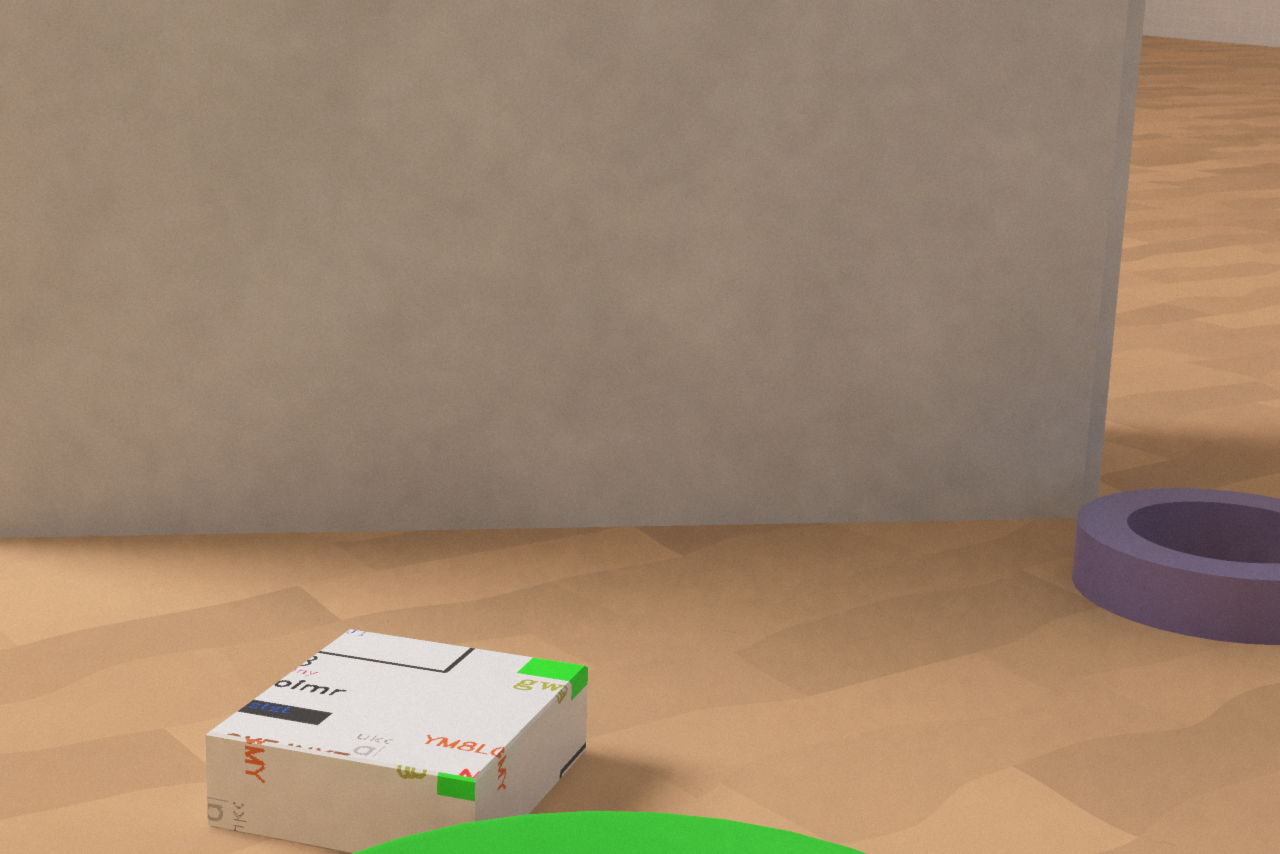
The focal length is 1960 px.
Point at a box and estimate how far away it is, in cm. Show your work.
Location: (395, 742)
Endpoints: (223, 721), (563, 774)
Size in pixels = √((563 − 223)² + (774 − 721)²) = 344 px
Real size ≈ 9.8 cm
Distance = focal length × real size ÷ size in pixels = 1960 × 9.8 ÷ 344 = 55.8 cm
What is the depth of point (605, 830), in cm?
49.6
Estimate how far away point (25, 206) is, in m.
0.73
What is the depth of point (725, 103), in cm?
76.3
